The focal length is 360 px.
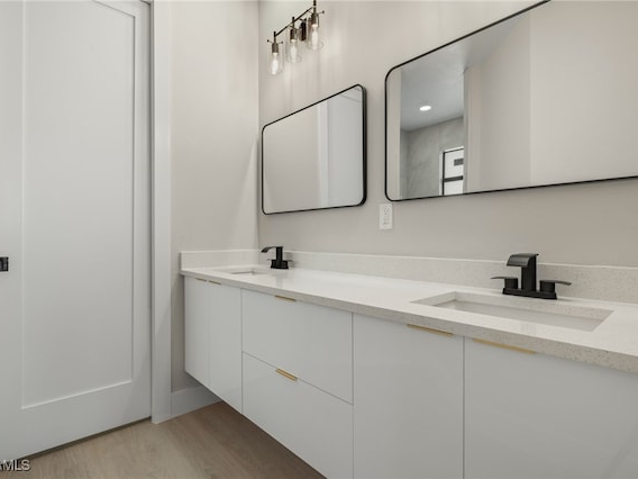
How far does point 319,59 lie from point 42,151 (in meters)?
1.45

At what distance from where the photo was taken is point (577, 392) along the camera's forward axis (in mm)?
681

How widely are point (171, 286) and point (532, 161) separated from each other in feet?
5.98

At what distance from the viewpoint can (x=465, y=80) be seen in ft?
4.59

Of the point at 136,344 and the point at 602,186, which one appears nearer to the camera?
the point at 602,186

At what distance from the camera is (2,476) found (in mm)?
1491

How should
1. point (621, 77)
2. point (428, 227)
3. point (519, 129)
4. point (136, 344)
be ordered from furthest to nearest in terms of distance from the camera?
point (136, 344), point (428, 227), point (519, 129), point (621, 77)

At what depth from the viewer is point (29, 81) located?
161cm

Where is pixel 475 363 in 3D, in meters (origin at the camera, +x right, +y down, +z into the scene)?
(0.35, 0.28, 0.82)

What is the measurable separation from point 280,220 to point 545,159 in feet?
4.79

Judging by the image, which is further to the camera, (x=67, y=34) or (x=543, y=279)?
(x=67, y=34)

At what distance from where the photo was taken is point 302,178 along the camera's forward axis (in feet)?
6.84

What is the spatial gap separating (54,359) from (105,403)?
34cm

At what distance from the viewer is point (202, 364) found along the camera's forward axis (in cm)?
189

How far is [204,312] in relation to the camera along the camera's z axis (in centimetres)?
185

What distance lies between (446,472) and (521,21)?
141 cm

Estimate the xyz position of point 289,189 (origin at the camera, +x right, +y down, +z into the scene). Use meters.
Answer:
(-0.18, -0.30, 2.17)

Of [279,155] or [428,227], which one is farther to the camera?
[279,155]

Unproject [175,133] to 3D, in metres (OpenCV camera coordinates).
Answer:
(-0.81, -0.60, 2.03)

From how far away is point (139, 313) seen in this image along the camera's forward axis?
1.95 meters

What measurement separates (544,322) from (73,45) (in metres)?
2.29

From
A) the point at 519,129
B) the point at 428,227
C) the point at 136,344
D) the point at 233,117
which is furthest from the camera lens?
the point at 233,117

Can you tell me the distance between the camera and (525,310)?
1.12 metres
